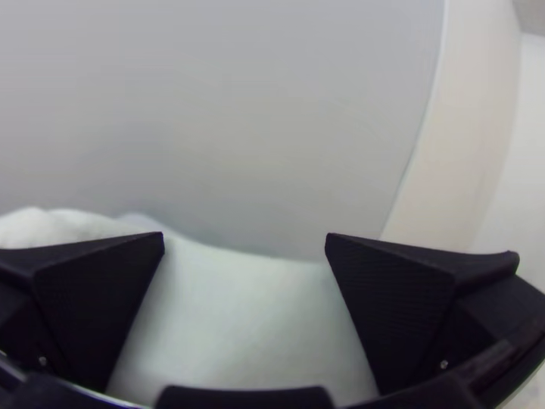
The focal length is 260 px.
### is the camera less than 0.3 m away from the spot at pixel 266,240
No.

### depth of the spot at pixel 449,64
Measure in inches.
17.6 in.

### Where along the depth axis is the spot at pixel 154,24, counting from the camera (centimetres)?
21.2 cm.

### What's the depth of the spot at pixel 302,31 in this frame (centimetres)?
28.9 cm.

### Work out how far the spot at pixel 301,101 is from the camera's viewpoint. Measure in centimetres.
33.6 cm.

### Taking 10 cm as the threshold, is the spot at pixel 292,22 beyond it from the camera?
Yes.

